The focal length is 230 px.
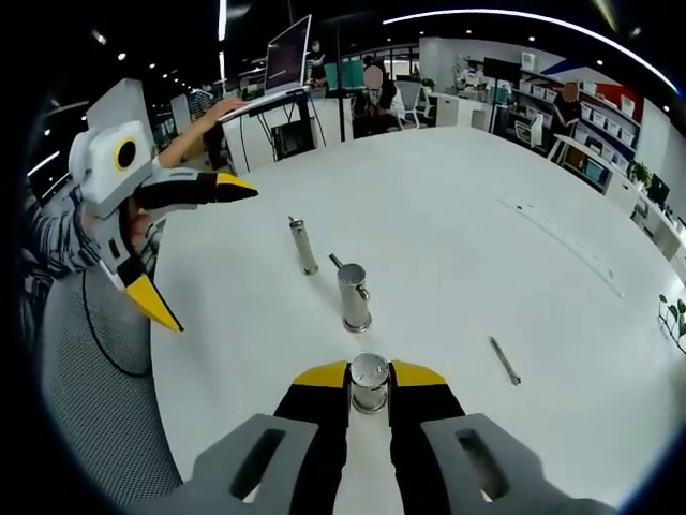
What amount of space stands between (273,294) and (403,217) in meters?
0.196

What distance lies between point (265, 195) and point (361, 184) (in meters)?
0.176

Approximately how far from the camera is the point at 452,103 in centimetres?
247.7

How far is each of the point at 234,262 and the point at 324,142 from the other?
191.4cm

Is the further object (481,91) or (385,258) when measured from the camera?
(481,91)

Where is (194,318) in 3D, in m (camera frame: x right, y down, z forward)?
(-0.181, 0.063, 0.201)

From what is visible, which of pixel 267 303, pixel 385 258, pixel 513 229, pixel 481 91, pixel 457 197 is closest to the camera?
pixel 267 303

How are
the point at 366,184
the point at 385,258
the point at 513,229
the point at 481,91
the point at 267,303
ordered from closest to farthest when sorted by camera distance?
1. the point at 267,303
2. the point at 385,258
3. the point at 513,229
4. the point at 366,184
5. the point at 481,91

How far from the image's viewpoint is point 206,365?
0.165m

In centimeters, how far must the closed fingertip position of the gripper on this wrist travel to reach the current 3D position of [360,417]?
5.4

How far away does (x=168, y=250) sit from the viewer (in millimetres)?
292

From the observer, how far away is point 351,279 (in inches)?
5.85

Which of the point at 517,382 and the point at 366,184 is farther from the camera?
the point at 366,184

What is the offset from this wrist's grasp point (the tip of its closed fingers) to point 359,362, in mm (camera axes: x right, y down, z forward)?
(-2, -10, -16)

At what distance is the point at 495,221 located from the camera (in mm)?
294

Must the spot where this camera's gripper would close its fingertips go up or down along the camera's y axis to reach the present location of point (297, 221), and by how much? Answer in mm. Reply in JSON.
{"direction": "up", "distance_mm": 99}

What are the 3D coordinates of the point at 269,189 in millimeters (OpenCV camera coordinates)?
(-165, -138, 394)

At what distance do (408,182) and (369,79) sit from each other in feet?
5.209

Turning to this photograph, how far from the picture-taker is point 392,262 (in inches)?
9.69

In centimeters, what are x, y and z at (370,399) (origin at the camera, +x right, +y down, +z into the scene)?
(0.9, 8.5, 12.2)

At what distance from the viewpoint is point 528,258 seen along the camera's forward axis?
238 mm

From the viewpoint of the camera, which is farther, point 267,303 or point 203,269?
point 203,269

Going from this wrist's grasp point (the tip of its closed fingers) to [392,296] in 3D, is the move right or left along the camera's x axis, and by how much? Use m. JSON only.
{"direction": "right", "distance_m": 0.031}

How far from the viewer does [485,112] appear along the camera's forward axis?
265.6cm

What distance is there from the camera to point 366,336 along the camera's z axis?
0.188 meters

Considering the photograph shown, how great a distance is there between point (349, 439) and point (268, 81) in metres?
0.971

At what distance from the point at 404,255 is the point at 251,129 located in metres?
1.883
